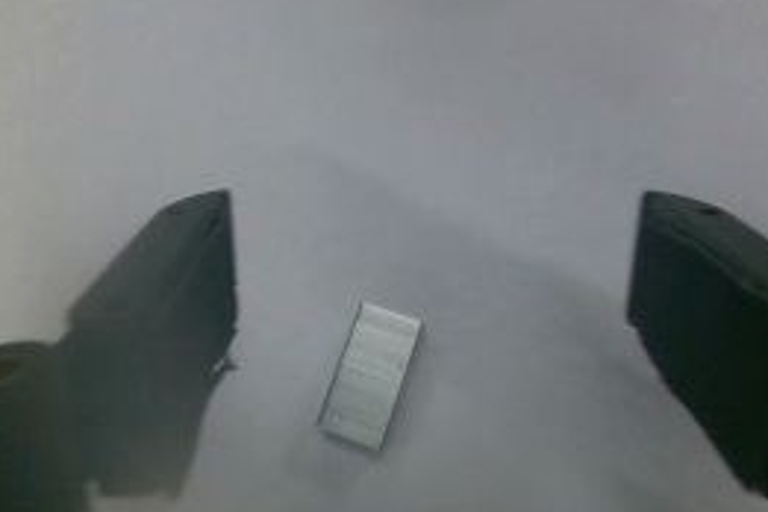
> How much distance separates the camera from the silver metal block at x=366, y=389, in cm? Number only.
12
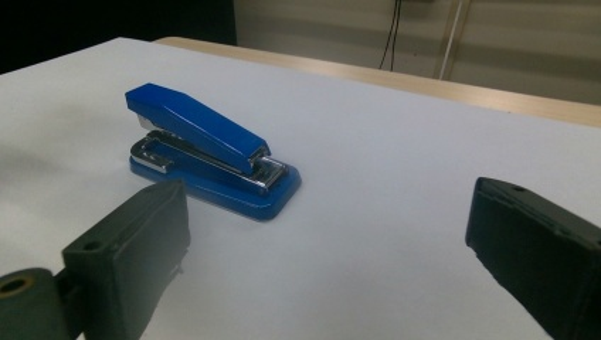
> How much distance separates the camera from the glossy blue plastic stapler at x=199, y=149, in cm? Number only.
22
